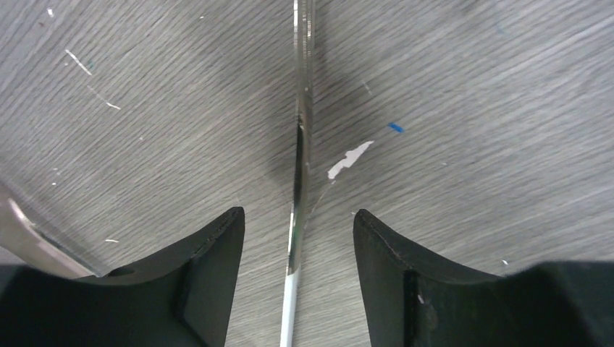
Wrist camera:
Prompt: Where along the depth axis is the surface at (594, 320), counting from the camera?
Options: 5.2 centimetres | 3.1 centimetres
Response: 3.1 centimetres

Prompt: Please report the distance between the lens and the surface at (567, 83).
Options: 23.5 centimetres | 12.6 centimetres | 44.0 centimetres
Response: 12.6 centimetres

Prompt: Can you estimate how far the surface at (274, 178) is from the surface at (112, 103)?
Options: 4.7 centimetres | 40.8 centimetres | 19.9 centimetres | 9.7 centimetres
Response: 9.7 centimetres

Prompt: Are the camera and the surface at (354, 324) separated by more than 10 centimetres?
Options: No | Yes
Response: Yes

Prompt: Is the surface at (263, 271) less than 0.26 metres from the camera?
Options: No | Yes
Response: Yes

